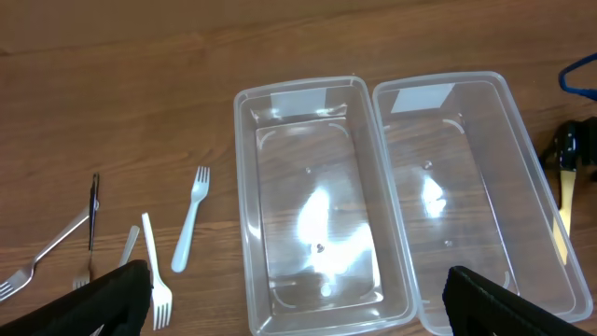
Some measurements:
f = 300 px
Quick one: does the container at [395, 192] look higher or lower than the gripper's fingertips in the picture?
Higher.
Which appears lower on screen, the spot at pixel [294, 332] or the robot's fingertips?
The spot at pixel [294, 332].
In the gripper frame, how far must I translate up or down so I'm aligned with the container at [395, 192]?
11.6 centimetres down.
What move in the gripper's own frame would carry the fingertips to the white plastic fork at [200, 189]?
15.6 centimetres left, 16.7 centimetres down and 34.1 centimetres forward.
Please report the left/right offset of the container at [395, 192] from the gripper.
11.6 centimetres right.
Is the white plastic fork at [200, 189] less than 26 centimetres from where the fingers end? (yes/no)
No.
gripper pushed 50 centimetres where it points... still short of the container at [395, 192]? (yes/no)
No.
